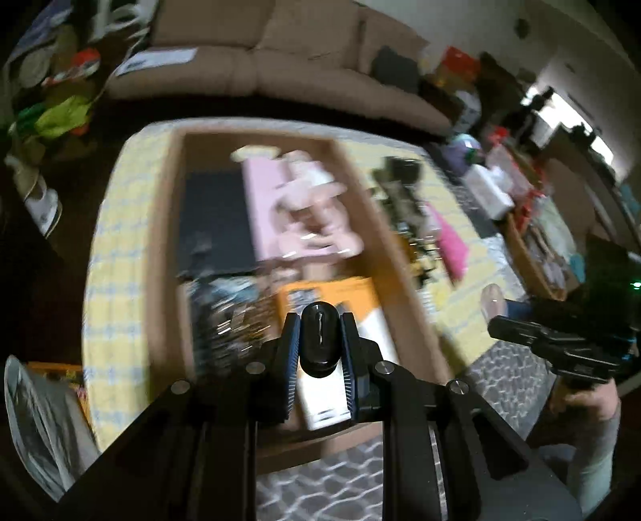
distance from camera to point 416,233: 426 millimeters
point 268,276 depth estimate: 266 millimeters
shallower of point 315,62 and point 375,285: Point 375,285
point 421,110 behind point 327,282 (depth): 883 millimeters
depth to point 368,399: 69 millimeters
